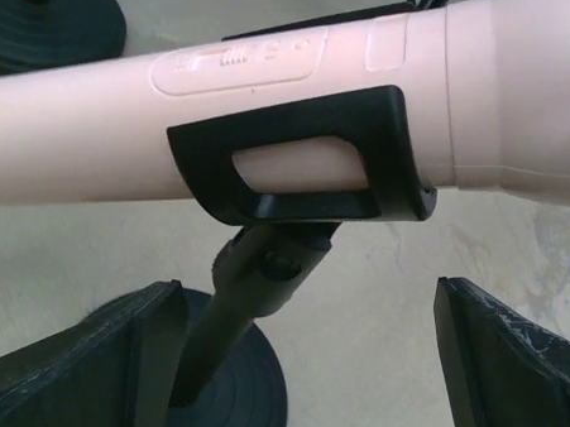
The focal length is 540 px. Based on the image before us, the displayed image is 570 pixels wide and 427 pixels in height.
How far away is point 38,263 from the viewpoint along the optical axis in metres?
0.281

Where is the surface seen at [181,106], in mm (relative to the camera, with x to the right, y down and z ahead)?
(-20, -20, 106)

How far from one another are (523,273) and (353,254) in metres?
0.150

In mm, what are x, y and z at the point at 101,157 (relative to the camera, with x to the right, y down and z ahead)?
(-38, -12, 116)

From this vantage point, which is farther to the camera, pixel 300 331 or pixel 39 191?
pixel 300 331

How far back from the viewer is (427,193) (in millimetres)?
102

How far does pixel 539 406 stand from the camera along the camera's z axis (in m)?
0.077

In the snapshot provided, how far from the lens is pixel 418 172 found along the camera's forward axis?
0.312 feet

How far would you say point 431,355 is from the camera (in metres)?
0.333

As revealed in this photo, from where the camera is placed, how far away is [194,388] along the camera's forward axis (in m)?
0.231

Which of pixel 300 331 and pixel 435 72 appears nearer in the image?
pixel 435 72

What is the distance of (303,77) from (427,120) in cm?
2.4

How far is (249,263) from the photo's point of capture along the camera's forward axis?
0.481ft

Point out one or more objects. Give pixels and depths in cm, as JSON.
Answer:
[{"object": "pink toy microphone", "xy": [301, 73], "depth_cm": 9.7}, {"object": "short black round-based pole", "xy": [230, 316], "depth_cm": 17.0}]

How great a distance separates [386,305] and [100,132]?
260 millimetres

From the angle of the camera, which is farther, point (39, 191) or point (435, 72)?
point (39, 191)

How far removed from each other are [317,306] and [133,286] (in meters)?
0.105

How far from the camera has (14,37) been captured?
333 millimetres
